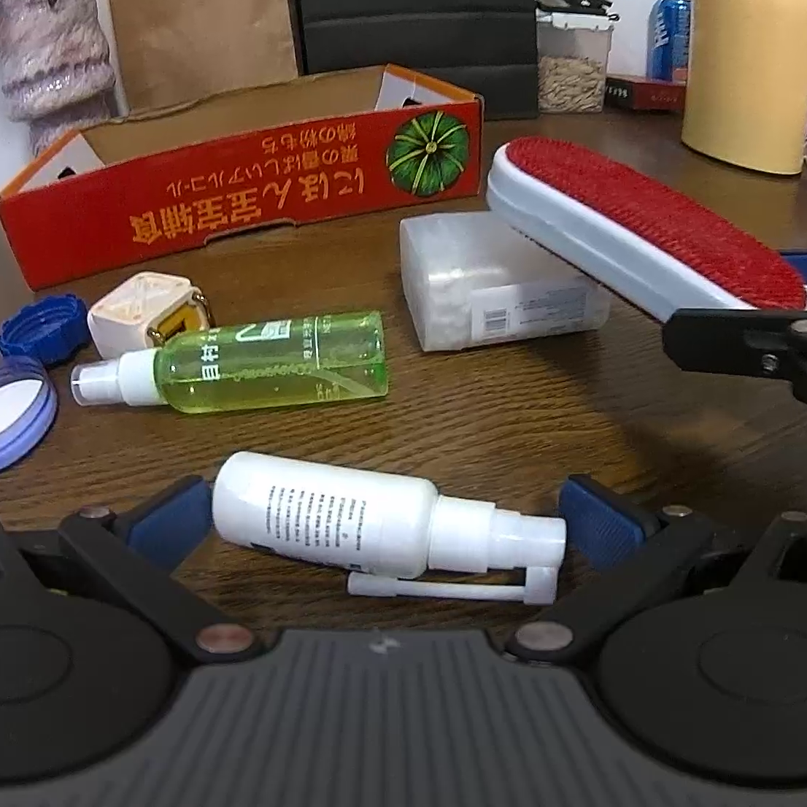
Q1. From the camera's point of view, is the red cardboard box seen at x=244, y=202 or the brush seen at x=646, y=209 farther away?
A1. red cardboard box

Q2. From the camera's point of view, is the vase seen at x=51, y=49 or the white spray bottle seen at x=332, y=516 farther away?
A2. vase

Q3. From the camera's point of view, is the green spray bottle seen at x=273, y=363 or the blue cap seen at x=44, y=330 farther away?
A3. blue cap

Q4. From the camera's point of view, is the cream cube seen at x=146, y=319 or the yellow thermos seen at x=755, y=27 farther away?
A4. yellow thermos

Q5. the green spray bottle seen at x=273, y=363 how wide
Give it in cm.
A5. 3.2

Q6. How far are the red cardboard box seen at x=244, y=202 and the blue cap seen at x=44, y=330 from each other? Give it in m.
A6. 0.147

